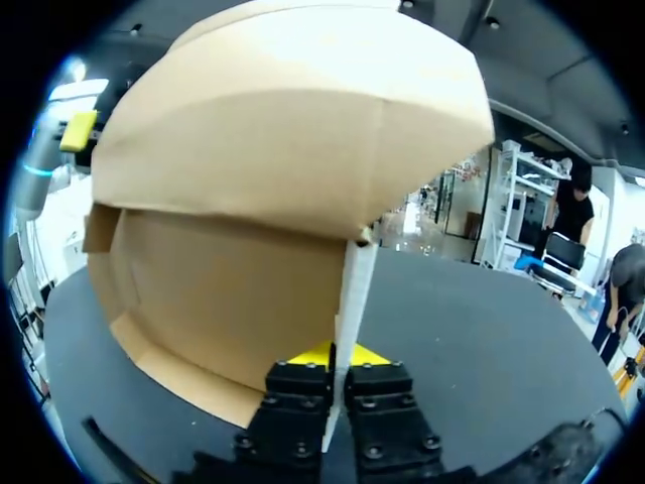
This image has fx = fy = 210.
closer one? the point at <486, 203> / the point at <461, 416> point at <461, 416>
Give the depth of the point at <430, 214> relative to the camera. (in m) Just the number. 3.664
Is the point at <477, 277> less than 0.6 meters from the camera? yes
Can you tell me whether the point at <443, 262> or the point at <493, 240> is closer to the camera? point at <443, 262>
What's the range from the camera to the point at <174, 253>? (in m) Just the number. 0.109
